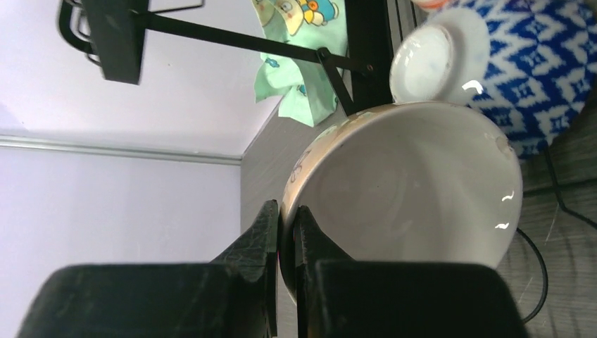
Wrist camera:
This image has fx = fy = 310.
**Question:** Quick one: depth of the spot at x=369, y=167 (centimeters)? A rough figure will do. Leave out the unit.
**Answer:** 16

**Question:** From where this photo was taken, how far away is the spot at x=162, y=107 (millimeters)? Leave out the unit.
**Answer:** 734

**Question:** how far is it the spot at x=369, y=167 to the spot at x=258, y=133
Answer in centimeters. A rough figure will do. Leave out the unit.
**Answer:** 73

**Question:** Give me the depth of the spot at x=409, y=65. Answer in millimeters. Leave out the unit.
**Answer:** 183

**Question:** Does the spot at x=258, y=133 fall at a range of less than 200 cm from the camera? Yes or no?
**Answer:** Yes

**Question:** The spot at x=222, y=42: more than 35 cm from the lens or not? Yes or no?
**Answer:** No

